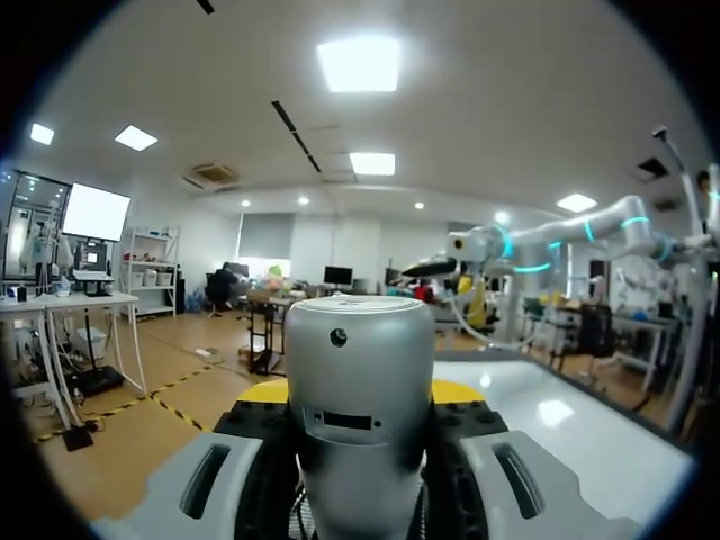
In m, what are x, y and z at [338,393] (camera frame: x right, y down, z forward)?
(-0.008, 0.035, 0.066)

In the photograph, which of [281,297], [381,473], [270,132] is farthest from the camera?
[270,132]

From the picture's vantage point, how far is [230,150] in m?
2.570

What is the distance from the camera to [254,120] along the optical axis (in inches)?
79.71

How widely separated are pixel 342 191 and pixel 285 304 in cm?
279.0

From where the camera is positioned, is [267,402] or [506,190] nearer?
[267,402]

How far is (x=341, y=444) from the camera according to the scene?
66 millimetres

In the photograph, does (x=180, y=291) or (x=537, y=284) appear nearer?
(x=537, y=284)

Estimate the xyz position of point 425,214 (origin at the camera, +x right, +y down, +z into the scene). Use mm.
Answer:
(1290, -1368, 4867)

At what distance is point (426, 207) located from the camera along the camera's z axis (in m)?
4.506

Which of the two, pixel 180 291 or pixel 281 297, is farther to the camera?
pixel 180 291

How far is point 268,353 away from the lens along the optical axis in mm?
2357

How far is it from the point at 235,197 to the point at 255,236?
1.072 meters

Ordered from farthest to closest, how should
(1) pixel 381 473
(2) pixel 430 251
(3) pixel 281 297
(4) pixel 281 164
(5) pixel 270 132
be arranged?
(2) pixel 430 251 → (4) pixel 281 164 → (5) pixel 270 132 → (3) pixel 281 297 → (1) pixel 381 473

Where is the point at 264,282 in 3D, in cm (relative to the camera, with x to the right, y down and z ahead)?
(-94.7, 4.5, 211.0)

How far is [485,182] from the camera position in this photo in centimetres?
320.3

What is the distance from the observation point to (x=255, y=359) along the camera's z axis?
2.123 m

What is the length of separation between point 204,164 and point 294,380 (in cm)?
419.6

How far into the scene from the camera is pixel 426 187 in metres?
3.780

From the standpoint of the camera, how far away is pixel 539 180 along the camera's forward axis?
2.668m

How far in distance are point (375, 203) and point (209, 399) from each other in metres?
4.221

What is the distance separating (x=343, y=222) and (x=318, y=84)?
3443 mm

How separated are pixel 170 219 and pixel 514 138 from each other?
5.740 meters
